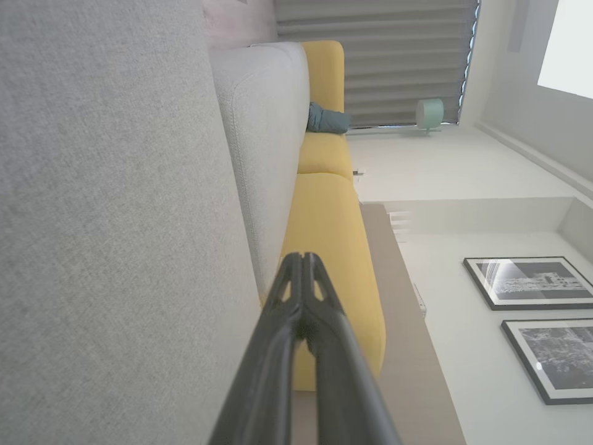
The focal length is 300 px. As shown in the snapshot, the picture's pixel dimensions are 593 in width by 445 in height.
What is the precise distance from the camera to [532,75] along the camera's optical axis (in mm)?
2665

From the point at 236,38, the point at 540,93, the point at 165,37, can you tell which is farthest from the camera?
the point at 540,93

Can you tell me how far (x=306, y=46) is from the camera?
2570mm

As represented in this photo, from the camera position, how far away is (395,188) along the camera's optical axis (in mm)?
2208

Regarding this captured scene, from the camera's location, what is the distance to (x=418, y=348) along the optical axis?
1.060 metres

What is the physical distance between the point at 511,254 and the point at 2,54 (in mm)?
2328

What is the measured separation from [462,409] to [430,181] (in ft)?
5.297

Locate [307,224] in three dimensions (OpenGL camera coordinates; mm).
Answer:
(44, -9, -1237)

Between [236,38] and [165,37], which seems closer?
[165,37]

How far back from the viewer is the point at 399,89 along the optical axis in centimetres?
347.6

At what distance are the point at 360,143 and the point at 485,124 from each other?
1479 mm

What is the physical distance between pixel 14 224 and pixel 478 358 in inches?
62.95

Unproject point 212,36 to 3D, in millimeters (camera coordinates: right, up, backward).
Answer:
(-380, 847, -1395)

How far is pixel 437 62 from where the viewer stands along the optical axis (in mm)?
3308

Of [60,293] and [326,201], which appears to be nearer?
[60,293]

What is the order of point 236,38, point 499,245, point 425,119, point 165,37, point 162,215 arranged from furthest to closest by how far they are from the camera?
1. point 425,119
2. point 499,245
3. point 236,38
4. point 165,37
5. point 162,215

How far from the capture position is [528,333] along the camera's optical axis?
4.383 feet

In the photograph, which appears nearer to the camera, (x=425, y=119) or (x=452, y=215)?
(x=452, y=215)

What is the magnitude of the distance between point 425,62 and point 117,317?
3929 millimetres

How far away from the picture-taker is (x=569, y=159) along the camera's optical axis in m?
2.232

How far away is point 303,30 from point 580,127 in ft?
8.700

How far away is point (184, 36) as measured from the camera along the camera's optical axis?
0.291m

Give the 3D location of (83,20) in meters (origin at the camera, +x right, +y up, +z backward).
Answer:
(-0.115, 0.110, -0.163)
